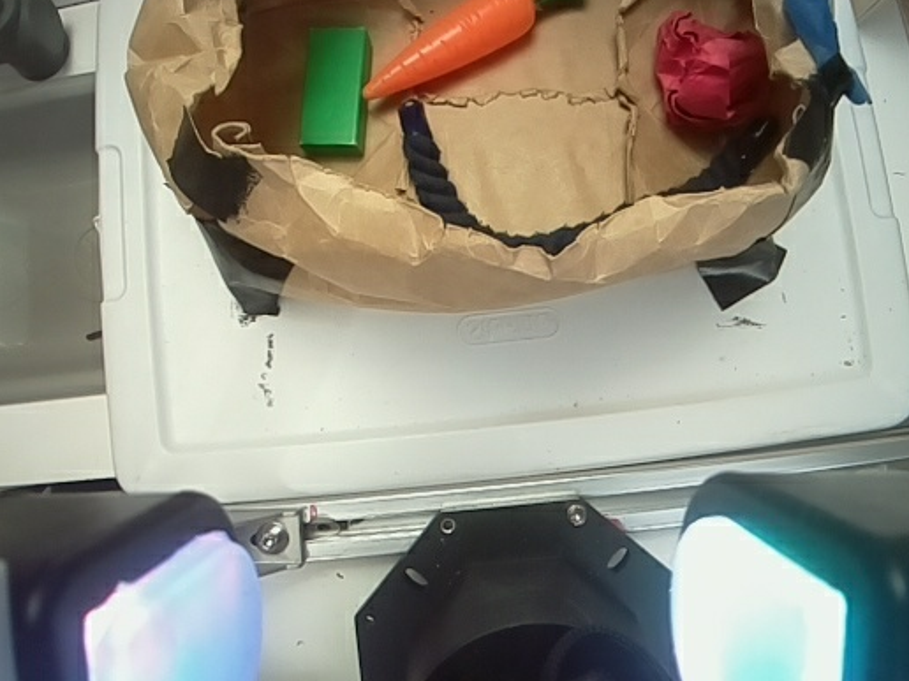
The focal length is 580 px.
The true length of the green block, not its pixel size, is 0.065 metres.
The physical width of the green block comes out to 0.028 metres.
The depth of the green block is 0.281 metres.
